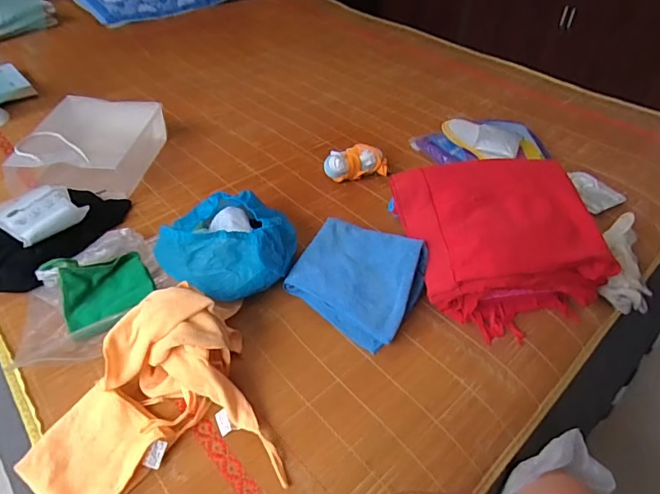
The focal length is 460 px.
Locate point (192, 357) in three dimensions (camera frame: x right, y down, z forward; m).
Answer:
(-0.155, 0.124, 0.516)

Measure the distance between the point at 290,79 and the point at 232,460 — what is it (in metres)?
1.062

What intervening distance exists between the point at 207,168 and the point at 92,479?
2.004ft

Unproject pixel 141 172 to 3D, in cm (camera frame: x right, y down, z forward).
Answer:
(-37.2, -14.8, 90.1)

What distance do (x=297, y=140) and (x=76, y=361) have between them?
641 mm

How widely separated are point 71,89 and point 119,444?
1016 millimetres

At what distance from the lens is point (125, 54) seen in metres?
1.365

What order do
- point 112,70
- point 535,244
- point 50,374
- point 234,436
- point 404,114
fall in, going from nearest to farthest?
1. point 234,436
2. point 50,374
3. point 535,244
4. point 404,114
5. point 112,70

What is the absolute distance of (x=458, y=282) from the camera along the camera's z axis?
1.983ft

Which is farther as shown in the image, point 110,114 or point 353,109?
point 353,109

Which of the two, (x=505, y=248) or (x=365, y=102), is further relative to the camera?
(x=365, y=102)

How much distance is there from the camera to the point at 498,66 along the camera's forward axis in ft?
4.585

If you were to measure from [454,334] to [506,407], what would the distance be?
0.376ft

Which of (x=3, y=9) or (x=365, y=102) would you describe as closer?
(x=365, y=102)

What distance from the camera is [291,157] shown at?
0.978 meters

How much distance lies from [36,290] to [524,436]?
704mm

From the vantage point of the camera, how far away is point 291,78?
4.270 feet

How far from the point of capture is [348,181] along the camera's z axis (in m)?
0.916

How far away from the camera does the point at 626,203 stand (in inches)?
34.80

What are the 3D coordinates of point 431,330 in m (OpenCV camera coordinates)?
(0.145, 0.120, 0.653)

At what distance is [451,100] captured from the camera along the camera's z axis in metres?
1.245

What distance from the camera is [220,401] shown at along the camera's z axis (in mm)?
527

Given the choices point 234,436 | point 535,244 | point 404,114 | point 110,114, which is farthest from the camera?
point 404,114
